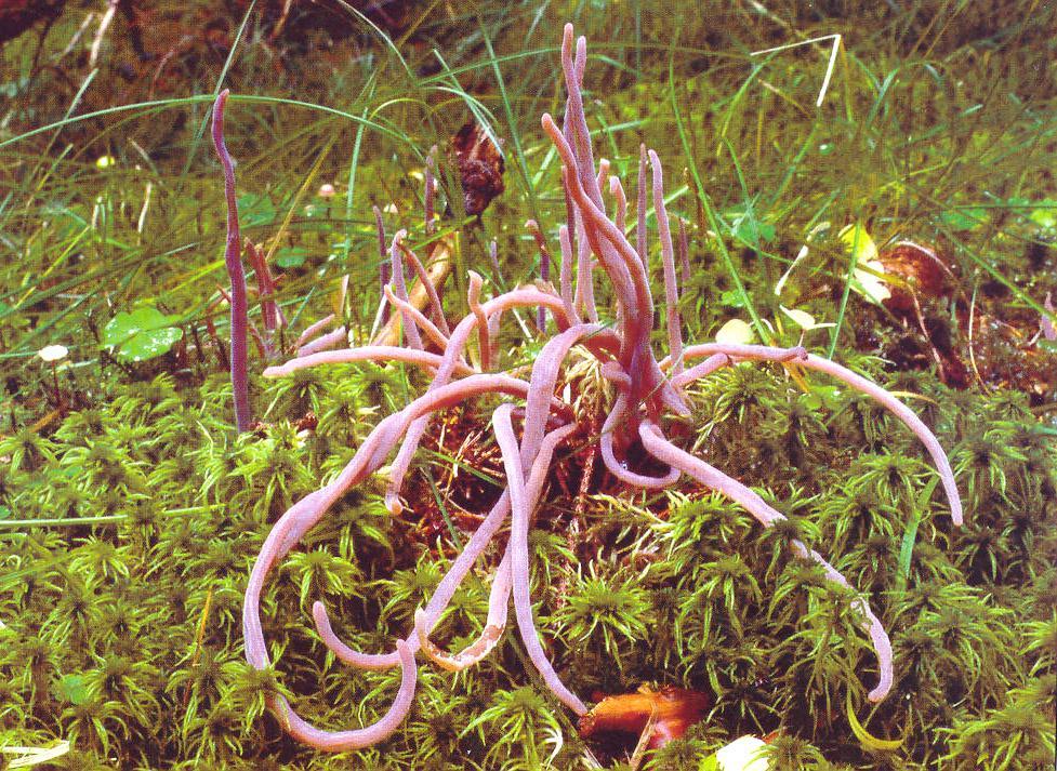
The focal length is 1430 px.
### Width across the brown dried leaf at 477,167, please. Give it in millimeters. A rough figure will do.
10mm

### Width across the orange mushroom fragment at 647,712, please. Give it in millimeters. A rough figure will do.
11mm

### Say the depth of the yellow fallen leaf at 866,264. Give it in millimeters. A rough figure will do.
346mm

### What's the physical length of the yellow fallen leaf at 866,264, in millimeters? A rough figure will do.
19mm

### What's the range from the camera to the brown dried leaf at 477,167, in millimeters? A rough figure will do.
315mm

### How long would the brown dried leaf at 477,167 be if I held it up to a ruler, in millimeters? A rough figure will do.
20mm

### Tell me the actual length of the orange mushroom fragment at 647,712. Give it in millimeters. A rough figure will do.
22mm

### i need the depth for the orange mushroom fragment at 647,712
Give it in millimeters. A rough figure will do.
242mm

